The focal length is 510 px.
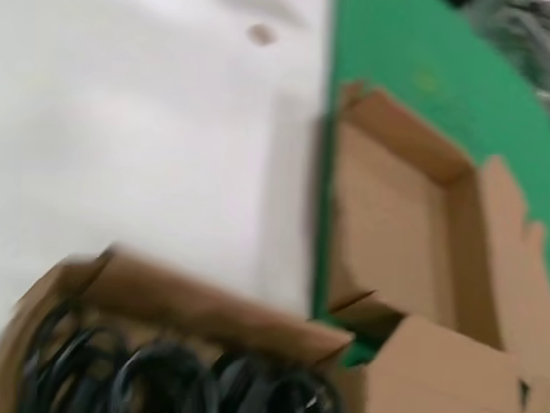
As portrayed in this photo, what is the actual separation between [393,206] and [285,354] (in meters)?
0.244

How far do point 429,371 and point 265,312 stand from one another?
149mm

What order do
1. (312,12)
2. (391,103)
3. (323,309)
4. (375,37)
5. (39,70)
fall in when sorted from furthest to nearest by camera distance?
(375,37) → (312,12) → (391,103) → (323,309) → (39,70)

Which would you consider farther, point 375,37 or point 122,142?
point 375,37

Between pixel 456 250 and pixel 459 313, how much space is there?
7.5 cm

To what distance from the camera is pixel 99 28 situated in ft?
1.348

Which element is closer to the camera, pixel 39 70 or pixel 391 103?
pixel 39 70

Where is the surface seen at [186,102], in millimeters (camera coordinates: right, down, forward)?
(-74, -87, 432)

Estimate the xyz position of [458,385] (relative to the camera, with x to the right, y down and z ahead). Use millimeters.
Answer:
(144, 140, 382)

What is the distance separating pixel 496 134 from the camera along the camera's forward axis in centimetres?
81.0

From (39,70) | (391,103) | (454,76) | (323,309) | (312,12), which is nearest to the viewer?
(39,70)

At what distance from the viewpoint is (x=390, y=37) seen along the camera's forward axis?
721mm

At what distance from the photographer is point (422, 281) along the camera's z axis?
508mm

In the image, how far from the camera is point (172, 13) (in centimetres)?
47.2

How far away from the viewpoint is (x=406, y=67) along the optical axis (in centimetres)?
71.1

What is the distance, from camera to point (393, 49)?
71.0cm

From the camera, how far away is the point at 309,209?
46.1 cm

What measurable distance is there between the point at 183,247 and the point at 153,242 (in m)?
0.022

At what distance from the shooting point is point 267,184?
44.4cm

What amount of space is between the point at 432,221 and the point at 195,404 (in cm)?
39.1

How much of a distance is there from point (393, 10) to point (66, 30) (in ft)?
1.774

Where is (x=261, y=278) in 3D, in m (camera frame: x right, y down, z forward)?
(-0.010, 0.056, 0.393)

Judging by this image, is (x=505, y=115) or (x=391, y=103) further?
(x=505, y=115)
